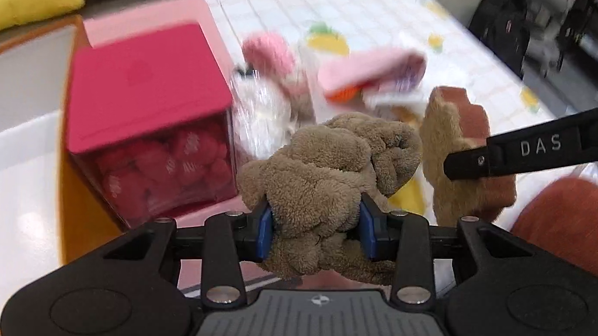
What's the end-to-end length of the pink cloth at (384, 69) (mm)?
104 mm.

Please work out how wide the pink cloth at (384, 69) is. Measure in mm.
38 mm.

What is the depth value of the pink cloth at (384, 69) (mm)?
303 mm.

From the camera, how far is the brown plush toy at (314, 182) (mm)?
130 mm.

